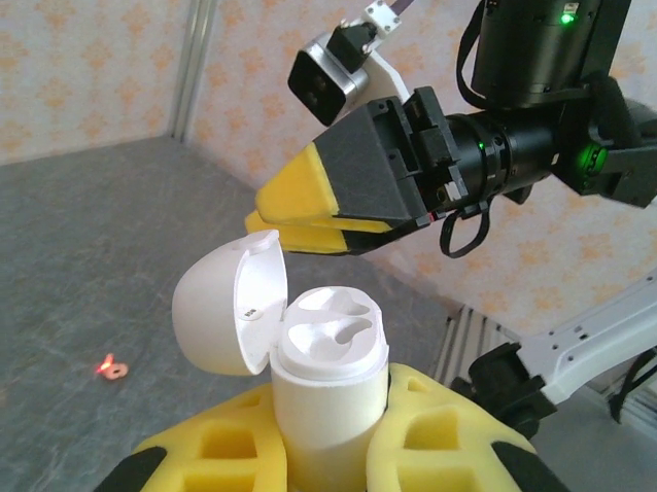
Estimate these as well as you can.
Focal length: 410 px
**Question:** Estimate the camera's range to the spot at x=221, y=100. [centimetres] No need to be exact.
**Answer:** 86 cm

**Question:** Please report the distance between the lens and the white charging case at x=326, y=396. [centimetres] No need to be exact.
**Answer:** 6 cm

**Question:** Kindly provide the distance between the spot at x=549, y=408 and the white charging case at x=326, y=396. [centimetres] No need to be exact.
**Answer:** 46 cm

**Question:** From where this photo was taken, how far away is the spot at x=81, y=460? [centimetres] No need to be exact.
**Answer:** 35 cm

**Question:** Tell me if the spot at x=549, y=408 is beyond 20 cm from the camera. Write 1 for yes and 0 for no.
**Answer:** 1

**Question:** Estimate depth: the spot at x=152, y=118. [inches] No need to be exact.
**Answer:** 33 in

